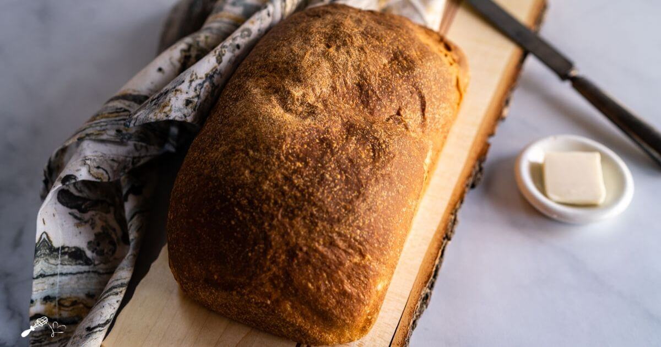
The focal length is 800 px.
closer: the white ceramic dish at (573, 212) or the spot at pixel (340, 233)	spot at pixel (340, 233)
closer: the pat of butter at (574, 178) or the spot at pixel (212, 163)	spot at pixel (212, 163)
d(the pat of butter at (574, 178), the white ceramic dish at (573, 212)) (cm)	2
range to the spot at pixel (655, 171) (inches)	21
